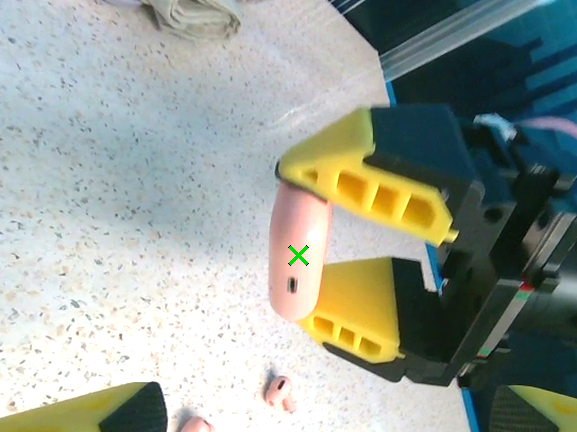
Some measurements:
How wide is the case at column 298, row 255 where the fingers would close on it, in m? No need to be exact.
0.02 metres
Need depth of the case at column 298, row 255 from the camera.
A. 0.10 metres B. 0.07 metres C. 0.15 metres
C. 0.15 metres
